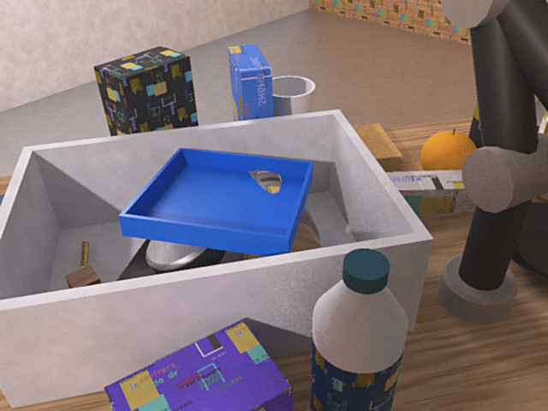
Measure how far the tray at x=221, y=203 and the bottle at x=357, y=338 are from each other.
236 millimeters
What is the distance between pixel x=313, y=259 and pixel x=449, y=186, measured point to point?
298 millimeters
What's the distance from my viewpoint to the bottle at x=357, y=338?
326 millimeters
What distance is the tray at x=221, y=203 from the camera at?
515 millimeters
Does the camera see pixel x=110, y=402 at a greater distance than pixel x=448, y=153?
No
